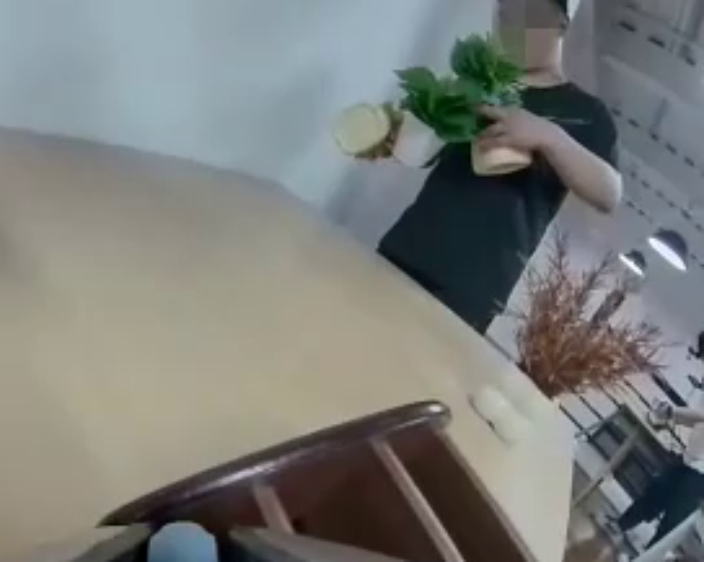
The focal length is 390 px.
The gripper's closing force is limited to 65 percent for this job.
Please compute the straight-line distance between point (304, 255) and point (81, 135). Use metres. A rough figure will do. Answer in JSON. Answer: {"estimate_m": 0.51}
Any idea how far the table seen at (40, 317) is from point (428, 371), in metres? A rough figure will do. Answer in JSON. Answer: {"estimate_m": 0.49}
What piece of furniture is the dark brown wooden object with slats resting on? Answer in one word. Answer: Table
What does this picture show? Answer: A tilted view over a light wooden table with a dark brown wooden object on it, while someone in dark clothes stands beyond it holding potted plants.
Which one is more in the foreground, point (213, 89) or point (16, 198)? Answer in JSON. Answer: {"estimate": "point (16, 198)"}
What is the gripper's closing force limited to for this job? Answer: The closing force is limited to 65 percent.
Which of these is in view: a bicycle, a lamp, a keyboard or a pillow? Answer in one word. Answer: Lamp
